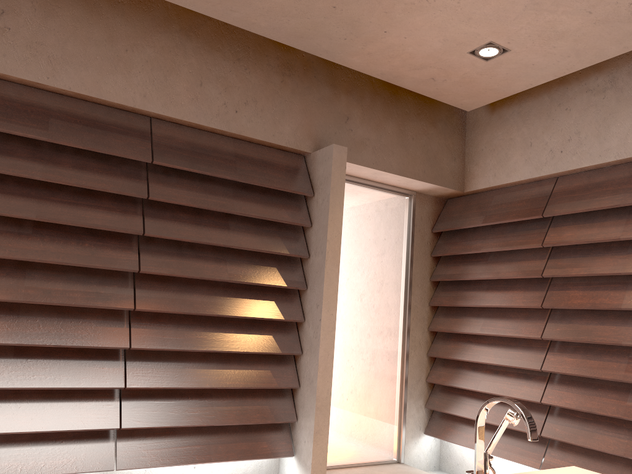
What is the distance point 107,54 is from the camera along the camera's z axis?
9.28ft

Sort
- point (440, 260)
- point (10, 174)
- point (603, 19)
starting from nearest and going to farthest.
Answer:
1. point (10, 174)
2. point (603, 19)
3. point (440, 260)

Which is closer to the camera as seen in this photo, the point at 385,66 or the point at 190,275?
the point at 190,275

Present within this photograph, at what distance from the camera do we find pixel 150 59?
2.95 metres

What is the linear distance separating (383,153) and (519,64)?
1.02 metres

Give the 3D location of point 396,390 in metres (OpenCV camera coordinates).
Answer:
(0.59, 1.12, 3.99)

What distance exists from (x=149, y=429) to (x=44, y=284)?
2.94 ft

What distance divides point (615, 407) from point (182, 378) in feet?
7.51

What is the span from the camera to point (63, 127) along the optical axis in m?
2.65

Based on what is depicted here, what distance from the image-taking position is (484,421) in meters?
1.85

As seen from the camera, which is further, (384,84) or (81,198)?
(384,84)

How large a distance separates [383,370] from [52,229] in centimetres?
240

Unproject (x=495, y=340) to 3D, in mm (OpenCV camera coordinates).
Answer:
(1216, 701, 3711)

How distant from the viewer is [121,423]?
2.64 metres

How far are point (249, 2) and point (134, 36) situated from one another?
2.20ft

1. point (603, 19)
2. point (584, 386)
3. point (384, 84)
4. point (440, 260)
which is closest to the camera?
point (603, 19)

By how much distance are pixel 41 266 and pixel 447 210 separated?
2904 mm

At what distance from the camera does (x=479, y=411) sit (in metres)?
1.84

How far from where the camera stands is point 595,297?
3.10m

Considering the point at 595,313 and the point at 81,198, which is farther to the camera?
the point at 595,313

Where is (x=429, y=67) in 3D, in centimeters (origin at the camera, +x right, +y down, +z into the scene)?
(68, -101, 326)

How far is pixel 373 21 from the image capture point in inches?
111

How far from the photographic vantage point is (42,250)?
8.31 feet
